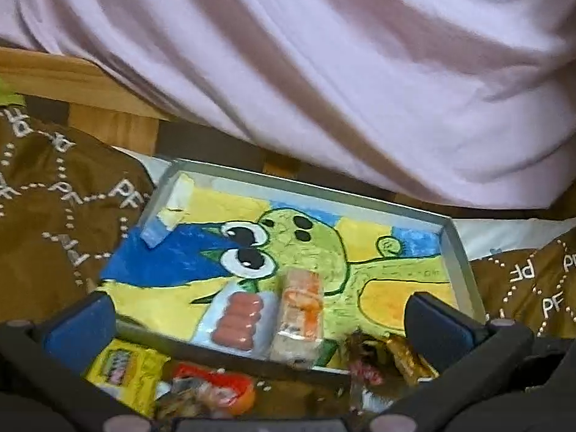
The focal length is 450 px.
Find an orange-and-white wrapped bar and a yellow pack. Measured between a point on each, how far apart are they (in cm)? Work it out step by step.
Orange-and-white wrapped bar: at (299, 314), depth ~ 34.1 cm
Yellow pack: at (126, 373), depth ~ 29.8 cm
Offset in the image plane ~ 13.2 cm
Depth offset = 34.1 - 29.8 = 4.3 cm
Distance = sqrt(offset in the image plane**2 + depth offset**2) = sqrt(13.2**2 + 4.3**2) = 13.9 cm
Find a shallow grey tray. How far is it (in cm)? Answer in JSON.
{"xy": [457, 252], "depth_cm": 49.6}
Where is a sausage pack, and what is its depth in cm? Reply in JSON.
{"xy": [238, 314], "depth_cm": 38.6}
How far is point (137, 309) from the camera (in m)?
0.375
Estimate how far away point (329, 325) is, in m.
0.410
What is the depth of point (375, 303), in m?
0.443
